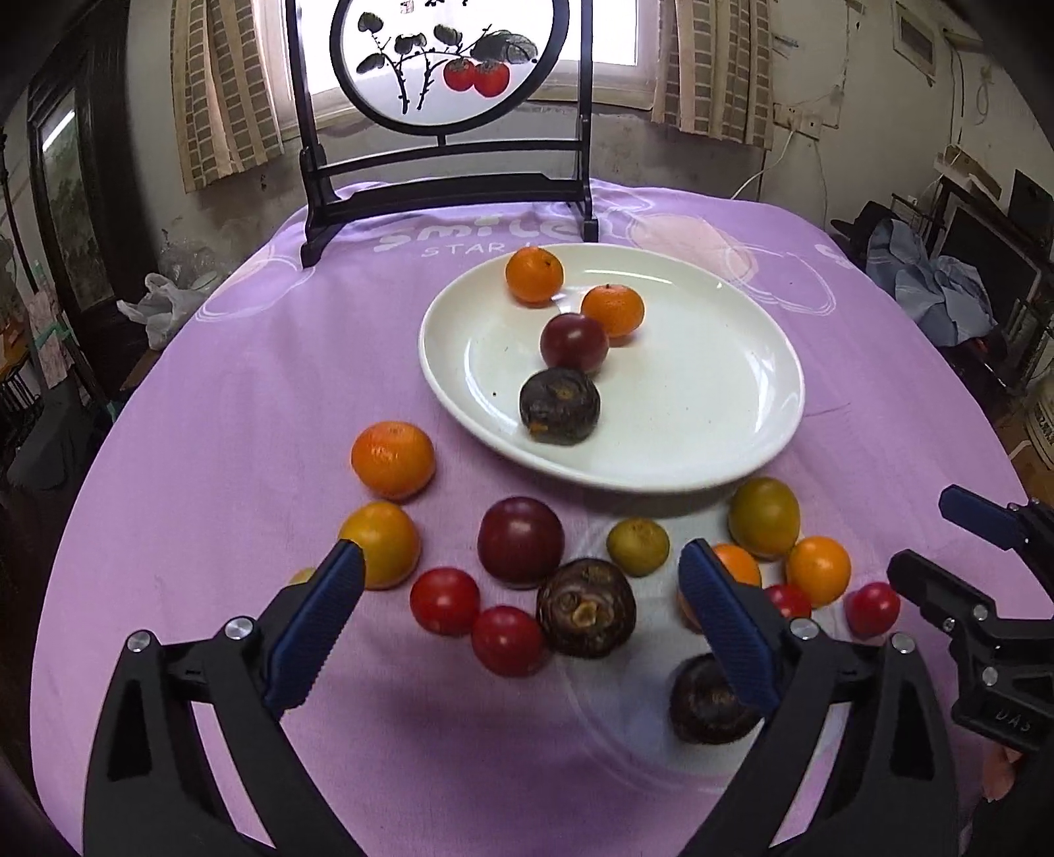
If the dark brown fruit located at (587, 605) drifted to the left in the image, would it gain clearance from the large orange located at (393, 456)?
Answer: no
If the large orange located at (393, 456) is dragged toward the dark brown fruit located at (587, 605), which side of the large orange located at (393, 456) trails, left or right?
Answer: left
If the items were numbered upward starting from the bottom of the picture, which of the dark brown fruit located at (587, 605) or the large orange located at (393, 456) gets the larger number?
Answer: the large orange
